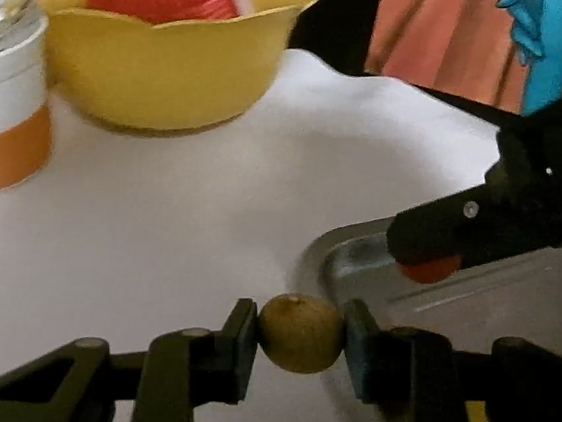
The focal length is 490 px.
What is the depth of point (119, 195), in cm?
27.1
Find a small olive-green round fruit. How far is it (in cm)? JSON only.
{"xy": [300, 342], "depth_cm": 13.7}
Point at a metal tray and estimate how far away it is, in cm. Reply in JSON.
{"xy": [526, 297], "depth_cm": 24.3}
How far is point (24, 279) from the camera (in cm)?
20.9
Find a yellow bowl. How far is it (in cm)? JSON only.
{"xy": [171, 66], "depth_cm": 26.4}
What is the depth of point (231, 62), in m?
0.278
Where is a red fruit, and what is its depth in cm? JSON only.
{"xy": [428, 268], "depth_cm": 16.8}
